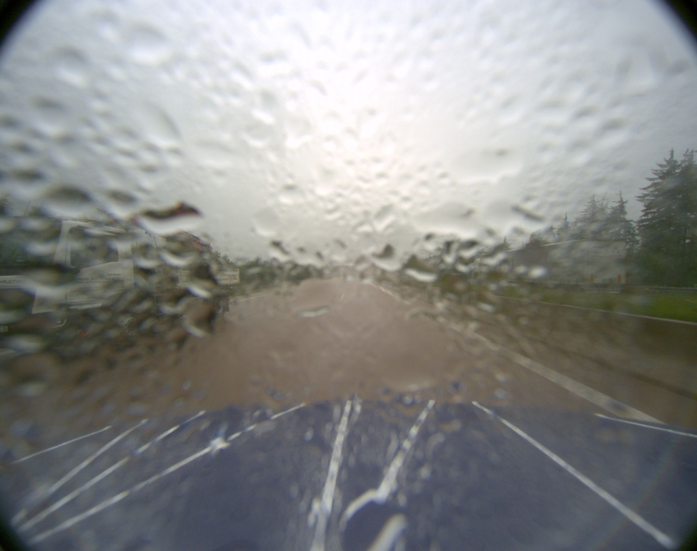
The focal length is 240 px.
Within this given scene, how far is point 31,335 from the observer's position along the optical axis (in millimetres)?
4737

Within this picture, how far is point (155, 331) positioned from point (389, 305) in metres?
9.52

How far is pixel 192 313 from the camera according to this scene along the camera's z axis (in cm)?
795

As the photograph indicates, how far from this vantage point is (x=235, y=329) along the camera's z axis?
807cm

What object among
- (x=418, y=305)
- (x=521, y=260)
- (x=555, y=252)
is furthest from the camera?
(x=521, y=260)

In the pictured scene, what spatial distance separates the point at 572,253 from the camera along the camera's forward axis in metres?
17.9

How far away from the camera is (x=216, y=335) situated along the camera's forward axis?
7425 mm

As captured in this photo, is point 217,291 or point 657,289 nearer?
point 217,291

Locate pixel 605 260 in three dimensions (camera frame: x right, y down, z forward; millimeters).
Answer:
(15866, -1107, 15158)

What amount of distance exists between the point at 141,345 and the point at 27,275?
2444 millimetres

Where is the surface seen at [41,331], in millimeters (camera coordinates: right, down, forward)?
(-5957, 1022, 4730)

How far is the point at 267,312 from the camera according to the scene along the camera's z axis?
11902 mm

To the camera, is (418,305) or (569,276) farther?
(569,276)

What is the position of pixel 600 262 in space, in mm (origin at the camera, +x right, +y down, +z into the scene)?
(15692, -979, 15318)

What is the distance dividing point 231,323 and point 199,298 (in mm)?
1422

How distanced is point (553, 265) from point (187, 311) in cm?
2428

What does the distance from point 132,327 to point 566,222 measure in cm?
10329

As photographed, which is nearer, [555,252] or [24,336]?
[24,336]

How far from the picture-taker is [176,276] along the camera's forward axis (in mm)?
7455

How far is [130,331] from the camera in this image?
5.81m

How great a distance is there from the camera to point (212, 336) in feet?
24.0

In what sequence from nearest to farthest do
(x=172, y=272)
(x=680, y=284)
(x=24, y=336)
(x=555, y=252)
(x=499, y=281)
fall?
1. (x=24, y=336)
2. (x=172, y=272)
3. (x=680, y=284)
4. (x=555, y=252)
5. (x=499, y=281)

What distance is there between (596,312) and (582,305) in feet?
3.58
